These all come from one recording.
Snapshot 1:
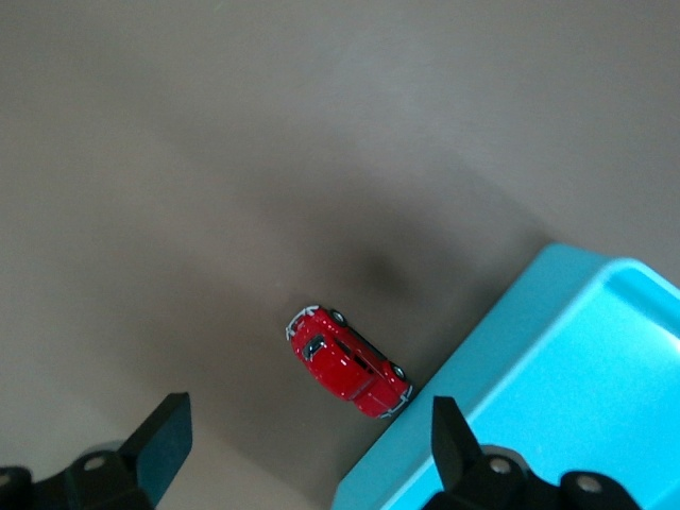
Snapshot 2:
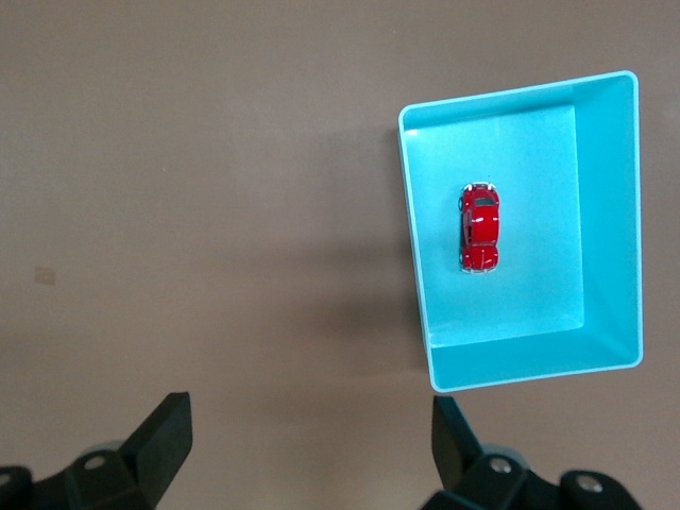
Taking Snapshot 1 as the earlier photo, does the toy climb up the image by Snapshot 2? yes
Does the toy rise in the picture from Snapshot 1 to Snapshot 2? yes
